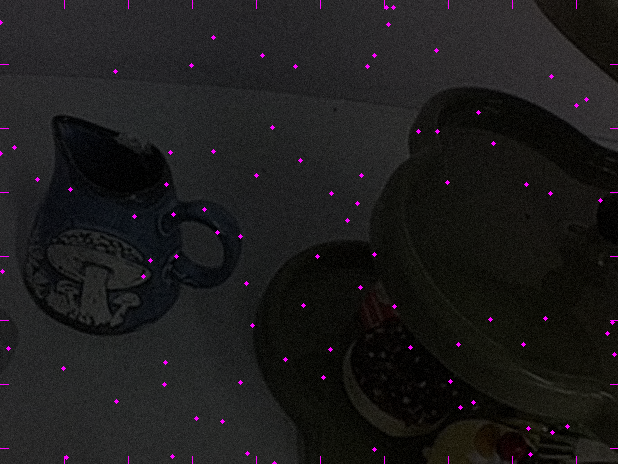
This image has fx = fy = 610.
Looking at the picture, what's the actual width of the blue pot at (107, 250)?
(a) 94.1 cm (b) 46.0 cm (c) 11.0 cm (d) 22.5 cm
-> (c)
